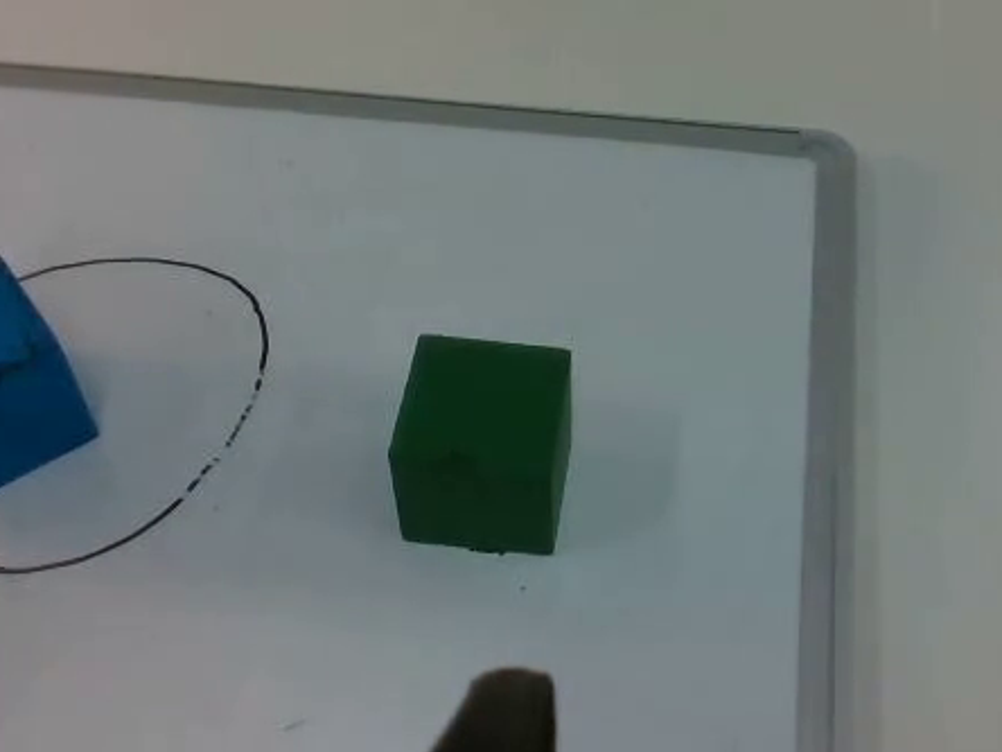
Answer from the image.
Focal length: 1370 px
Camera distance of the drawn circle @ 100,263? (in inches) 20.9in
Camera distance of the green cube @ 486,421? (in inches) 16.4in
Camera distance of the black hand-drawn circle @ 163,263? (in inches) 20.9in
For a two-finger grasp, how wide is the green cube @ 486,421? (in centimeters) 5.3cm
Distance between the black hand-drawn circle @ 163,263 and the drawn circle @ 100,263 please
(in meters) 0.024m
